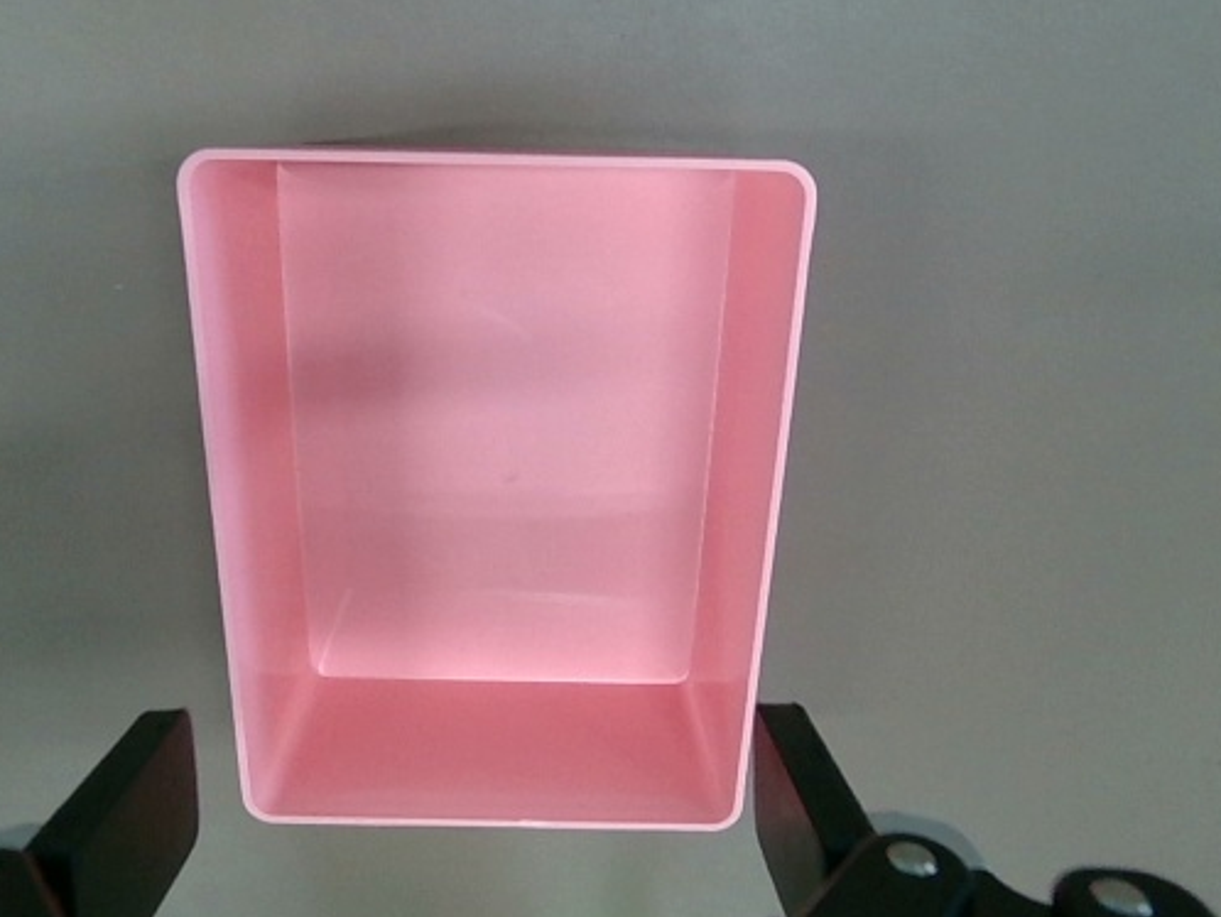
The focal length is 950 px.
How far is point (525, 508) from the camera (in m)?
0.509
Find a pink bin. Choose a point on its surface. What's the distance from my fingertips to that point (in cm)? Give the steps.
Where the fingertips would meet: pixel (474, 721), depth ≈ 16.4 cm
Pink bin: pixel (226, 498), depth ≈ 40.9 cm
Ahead = object depth − fingertip depth = 40.9 − 16.4 = 24.5 cm
Right of the fingertips ≈ -12.3 cm
Down from the fingertips ≈ -0.7 cm
Straight-line distance = √(ahead² + right² + down²) = √(24.5² + (-12.3)² + (-0.7)²) = 27.4 cm
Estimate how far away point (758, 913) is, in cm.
60.7
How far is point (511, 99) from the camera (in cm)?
43.8
